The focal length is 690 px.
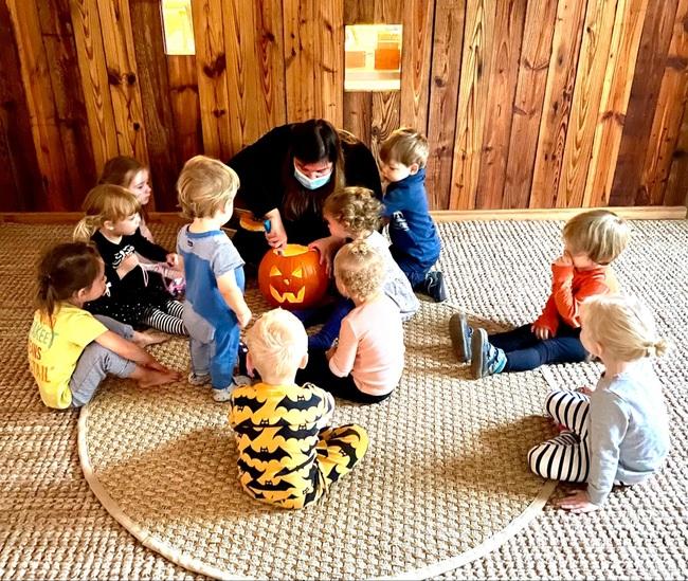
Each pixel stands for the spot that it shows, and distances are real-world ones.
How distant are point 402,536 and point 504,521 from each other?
240 mm

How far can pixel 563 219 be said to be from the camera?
296 cm

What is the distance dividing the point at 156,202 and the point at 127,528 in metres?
1.65

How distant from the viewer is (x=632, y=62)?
2.70 meters

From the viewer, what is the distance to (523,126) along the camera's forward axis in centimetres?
279

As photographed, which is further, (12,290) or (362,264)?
(12,290)

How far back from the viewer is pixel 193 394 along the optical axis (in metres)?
1.97

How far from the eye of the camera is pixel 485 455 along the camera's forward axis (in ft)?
5.76

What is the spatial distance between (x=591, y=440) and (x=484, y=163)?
1573mm

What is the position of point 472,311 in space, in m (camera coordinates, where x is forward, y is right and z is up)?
(2.34, 0.44, -0.07)

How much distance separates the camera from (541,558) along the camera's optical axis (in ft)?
4.89

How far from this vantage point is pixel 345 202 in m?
2.05

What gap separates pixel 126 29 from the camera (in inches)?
100

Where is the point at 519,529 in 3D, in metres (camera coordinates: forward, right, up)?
(1.55, 0.40, -0.54)

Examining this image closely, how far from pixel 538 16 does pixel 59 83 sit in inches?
72.5

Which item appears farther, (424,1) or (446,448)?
(424,1)

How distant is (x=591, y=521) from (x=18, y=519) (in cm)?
132

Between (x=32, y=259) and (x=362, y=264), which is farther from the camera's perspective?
(x=32, y=259)

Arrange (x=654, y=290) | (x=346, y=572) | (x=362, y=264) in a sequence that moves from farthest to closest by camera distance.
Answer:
(x=654, y=290) → (x=362, y=264) → (x=346, y=572)

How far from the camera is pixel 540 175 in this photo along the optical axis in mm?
2895

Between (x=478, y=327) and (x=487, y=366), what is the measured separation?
0.26 meters

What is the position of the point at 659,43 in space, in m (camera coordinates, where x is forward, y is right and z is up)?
(2.67, 1.23, 0.96)

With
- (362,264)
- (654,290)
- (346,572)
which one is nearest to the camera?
(346,572)
